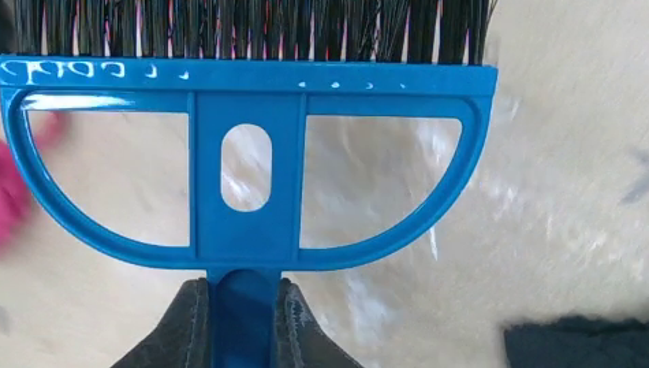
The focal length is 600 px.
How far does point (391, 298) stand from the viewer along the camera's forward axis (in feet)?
0.781

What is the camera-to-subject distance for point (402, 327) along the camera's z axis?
0.782ft

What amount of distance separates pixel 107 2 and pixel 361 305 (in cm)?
16.4

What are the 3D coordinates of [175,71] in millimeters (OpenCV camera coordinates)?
(-28, -21, 111)

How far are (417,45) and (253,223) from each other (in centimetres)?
5.0

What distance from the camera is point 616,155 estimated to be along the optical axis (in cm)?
23.0

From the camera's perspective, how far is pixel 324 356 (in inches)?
3.75

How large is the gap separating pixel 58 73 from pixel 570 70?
18.6 cm

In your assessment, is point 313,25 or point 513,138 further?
point 513,138

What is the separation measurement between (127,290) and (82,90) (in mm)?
157

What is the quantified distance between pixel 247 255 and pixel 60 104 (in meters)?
0.051

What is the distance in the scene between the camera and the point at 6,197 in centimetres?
23.6

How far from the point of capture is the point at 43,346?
0.253 m

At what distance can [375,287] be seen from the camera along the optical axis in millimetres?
239

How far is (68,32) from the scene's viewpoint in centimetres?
10.8

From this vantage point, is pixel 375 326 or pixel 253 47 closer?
pixel 253 47

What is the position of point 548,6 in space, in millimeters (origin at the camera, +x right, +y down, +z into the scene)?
(80, -64, 230)

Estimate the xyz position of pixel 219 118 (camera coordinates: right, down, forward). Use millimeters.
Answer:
(-21, -13, 119)

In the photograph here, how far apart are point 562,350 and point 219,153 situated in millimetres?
167

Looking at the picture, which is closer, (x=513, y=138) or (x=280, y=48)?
(x=280, y=48)

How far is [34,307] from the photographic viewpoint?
252 mm
